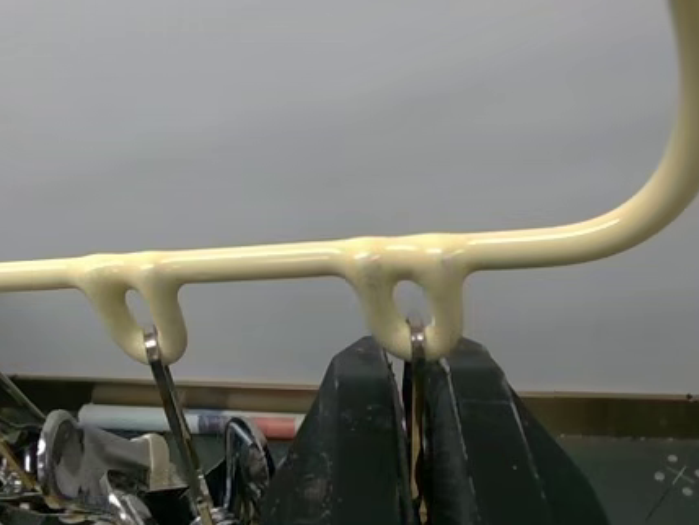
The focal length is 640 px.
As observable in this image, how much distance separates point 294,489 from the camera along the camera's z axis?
0.213 feet

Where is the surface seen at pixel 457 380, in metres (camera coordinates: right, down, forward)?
(0.013, 0.015, 0.078)

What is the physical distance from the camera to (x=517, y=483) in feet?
0.211

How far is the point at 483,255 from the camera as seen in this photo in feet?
0.261

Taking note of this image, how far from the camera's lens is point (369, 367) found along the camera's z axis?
8.1cm

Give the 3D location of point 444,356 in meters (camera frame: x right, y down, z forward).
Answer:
(0.013, 0.012, 0.083)

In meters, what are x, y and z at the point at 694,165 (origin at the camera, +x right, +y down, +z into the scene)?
(0.039, -0.011, 0.072)

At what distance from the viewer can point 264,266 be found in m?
0.086

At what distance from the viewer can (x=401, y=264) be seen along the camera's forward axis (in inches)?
3.18

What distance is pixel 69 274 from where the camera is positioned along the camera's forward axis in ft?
0.302

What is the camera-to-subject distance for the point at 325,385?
80 millimetres

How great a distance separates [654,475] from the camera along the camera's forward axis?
0.951 m
